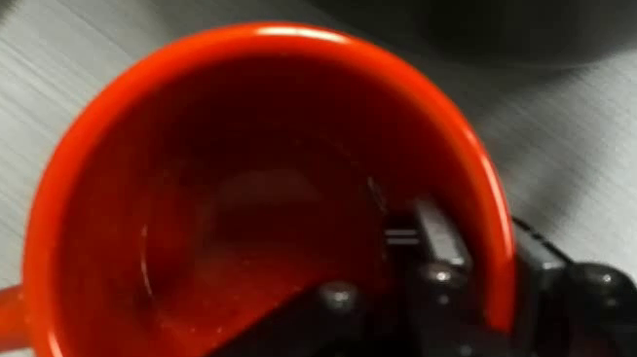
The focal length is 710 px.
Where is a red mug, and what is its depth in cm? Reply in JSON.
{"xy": [269, 135], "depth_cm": 20.7}
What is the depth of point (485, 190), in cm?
14.5
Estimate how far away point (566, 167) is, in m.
0.239
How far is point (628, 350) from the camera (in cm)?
9.9
